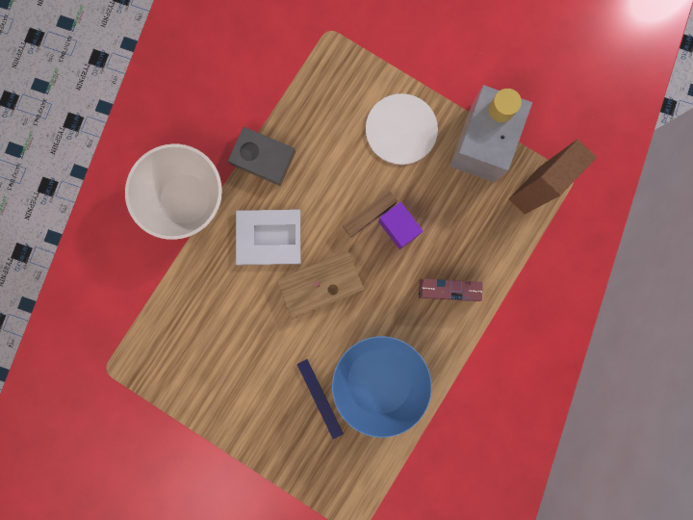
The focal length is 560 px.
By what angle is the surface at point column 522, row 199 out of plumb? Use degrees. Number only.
0
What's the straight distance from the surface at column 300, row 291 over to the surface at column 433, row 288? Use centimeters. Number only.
16
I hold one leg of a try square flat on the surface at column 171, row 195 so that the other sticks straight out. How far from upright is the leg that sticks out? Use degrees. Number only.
0
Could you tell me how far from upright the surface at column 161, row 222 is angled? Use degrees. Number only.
30
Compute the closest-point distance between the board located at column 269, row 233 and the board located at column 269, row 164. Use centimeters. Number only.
3
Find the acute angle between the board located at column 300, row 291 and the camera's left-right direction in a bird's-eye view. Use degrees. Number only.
22
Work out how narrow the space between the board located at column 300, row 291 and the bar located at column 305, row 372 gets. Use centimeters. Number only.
5
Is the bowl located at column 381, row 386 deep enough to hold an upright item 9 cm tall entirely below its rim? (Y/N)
N
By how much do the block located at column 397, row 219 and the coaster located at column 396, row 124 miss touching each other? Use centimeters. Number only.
5
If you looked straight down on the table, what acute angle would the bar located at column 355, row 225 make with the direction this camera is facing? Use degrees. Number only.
54
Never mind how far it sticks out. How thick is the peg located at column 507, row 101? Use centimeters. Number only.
3
